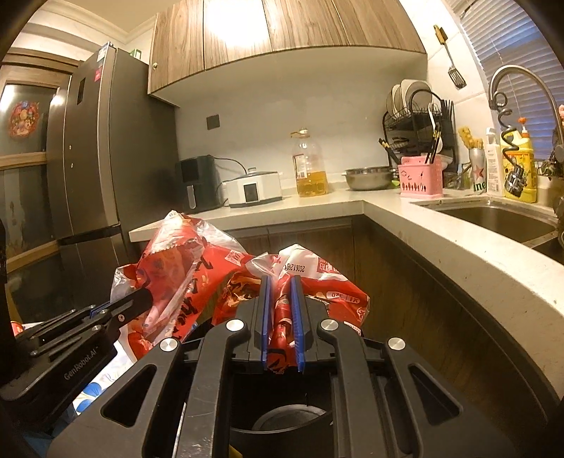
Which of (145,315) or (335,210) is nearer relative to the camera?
(145,315)

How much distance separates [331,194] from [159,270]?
89.9 cm

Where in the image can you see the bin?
(282, 419)

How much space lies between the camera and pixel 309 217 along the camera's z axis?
70.8 cm

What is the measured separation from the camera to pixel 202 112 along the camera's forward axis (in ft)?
3.918

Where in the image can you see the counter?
(423, 225)

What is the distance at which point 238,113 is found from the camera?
1.179m

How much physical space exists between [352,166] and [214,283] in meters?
1.214

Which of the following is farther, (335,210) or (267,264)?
(335,210)

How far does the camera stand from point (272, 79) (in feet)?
3.512

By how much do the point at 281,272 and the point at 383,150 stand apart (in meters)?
1.280

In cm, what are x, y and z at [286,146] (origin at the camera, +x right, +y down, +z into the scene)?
(3.6, -49.2, 119.4)

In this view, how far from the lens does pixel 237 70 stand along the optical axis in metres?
0.890

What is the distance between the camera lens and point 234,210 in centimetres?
89.4

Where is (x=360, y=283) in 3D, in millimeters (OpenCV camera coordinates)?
(294, 195, 753)

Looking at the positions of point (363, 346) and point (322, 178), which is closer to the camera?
point (363, 346)

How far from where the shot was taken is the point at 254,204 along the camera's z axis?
0.962 meters

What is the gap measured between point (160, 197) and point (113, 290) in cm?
109.0

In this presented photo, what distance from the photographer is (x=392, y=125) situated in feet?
3.337
